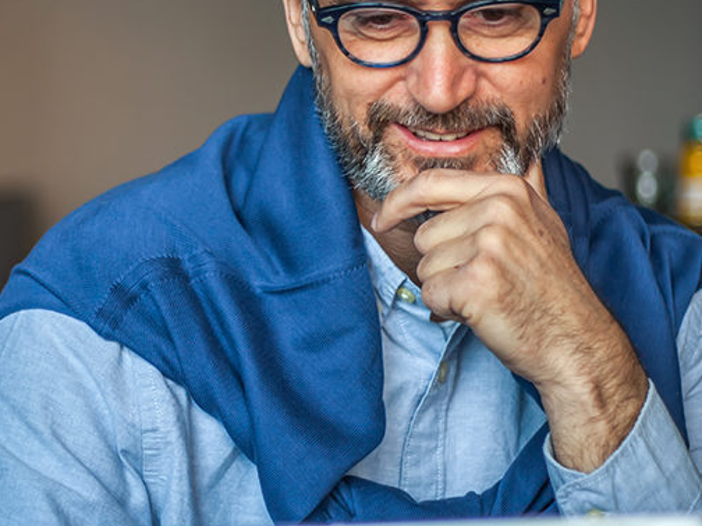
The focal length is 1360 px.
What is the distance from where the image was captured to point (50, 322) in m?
1.08

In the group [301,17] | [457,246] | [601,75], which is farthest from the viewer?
[601,75]

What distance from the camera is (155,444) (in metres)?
1.08

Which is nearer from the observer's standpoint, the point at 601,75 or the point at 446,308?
the point at 446,308

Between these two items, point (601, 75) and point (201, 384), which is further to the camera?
point (601, 75)

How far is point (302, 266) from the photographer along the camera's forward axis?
1125 mm

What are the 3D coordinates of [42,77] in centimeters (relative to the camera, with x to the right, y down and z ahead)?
(-108, -65, 470)

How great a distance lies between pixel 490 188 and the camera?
105 cm

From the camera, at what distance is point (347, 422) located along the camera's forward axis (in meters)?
1.09

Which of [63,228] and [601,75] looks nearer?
[63,228]

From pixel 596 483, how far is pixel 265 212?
0.36 metres

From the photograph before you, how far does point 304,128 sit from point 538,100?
0.69 feet

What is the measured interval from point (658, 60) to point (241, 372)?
3051mm

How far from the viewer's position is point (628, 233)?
1.29 meters

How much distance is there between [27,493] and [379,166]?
0.40 metres

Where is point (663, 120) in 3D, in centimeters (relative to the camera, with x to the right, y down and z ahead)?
(88, -40, 392)

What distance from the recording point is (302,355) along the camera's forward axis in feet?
3.60

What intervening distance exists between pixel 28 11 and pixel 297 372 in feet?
12.8

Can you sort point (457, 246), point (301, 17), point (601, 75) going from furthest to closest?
point (601, 75)
point (301, 17)
point (457, 246)

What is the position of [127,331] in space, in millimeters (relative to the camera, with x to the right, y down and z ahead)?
(-179, 55, 1085)

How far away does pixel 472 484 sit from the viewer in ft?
3.94

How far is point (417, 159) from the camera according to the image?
1.16m

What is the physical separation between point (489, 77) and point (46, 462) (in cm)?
48
